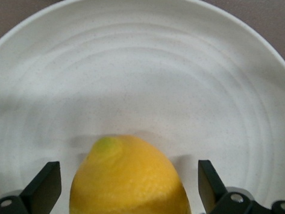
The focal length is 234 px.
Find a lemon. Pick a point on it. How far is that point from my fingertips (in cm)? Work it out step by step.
Where the fingertips would meet: at (129, 164), depth ~ 16.4 cm
Lemon: at (132, 181), depth ~ 11.8 cm
Ahead = object depth - fingertip depth = 11.8 - 16.4 = -4.6 cm
Right of the fingertips ~ 0.4 cm
Down from the fingertips ~ -0.8 cm
Distance = sqrt(ahead**2 + right**2 + down**2) = sqrt((-4.6)**2 + 0.4**2 + (-0.8)**2) = 4.7 cm
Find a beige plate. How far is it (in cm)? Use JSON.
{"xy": [149, 73], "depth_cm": 15.2}
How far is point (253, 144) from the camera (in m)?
0.156
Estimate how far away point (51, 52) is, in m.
0.143
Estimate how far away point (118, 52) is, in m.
0.151
